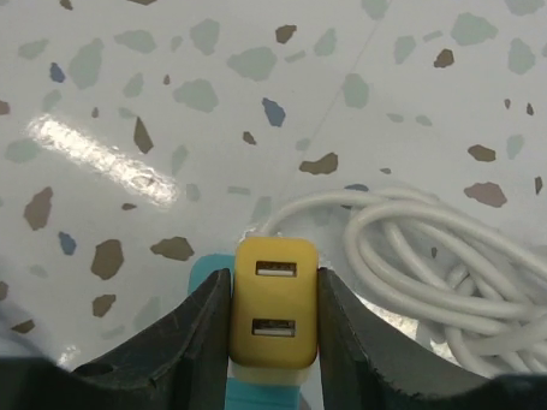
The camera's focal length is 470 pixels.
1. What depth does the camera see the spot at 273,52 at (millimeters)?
241 mm.
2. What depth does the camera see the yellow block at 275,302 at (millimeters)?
130 mm.
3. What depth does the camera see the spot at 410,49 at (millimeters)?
243 mm.
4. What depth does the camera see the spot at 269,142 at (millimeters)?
232 mm.
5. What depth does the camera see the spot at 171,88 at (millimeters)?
236 mm.
